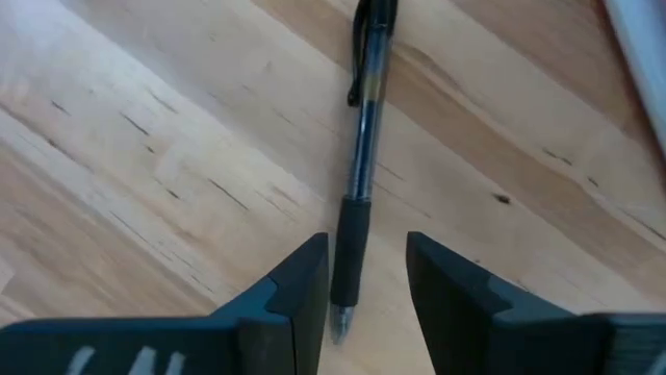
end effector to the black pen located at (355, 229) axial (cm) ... 1.6
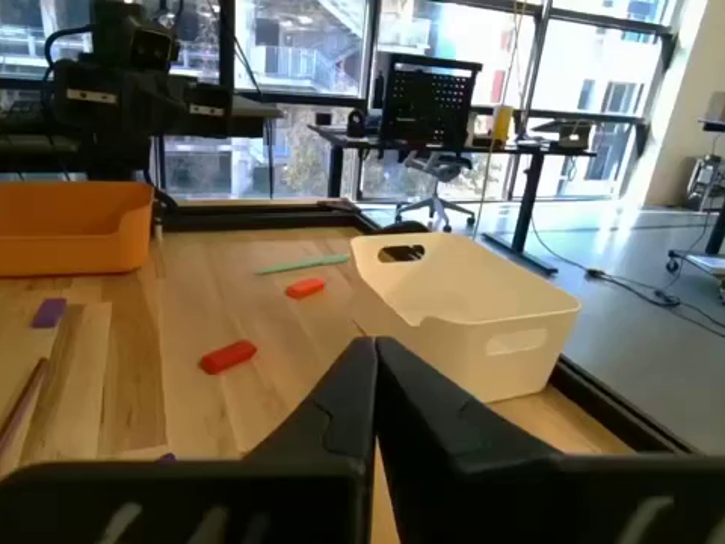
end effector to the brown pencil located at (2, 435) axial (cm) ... 16.2
